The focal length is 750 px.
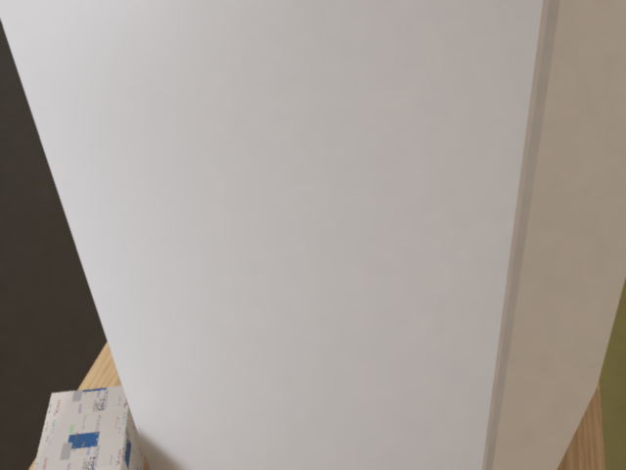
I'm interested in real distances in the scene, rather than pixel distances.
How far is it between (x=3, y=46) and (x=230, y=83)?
34.72 inches

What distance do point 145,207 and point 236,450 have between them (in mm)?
208

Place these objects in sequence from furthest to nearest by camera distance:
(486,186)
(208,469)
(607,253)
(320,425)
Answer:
1. (208,469)
2. (607,253)
3. (320,425)
4. (486,186)

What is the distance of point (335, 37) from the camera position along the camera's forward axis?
0.285 metres

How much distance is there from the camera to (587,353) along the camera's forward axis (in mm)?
570

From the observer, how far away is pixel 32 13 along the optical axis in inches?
15.31

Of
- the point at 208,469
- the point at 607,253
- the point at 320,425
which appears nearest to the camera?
the point at 320,425

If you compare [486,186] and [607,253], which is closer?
[486,186]

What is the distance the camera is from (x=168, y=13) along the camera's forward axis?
0.330 meters

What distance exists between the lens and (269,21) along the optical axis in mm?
300

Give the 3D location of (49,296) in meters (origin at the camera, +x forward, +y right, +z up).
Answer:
(1.265, -0.445, -0.103)

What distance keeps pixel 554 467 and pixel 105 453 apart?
14.49 inches

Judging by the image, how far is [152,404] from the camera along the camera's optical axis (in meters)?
0.582

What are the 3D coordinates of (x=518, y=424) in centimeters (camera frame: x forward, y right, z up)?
(41.3, 11.4, -10.4)

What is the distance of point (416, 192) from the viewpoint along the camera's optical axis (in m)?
0.305

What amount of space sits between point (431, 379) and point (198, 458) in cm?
28.8

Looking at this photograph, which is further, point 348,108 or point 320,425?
point 320,425

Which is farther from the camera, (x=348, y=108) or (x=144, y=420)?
(x=144, y=420)

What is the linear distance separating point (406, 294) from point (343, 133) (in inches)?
3.22

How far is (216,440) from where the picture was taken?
0.550m

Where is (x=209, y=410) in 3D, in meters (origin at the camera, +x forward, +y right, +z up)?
(0.529, -0.073, -0.124)

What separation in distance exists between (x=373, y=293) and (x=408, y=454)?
0.113 meters

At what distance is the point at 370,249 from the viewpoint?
0.340 m
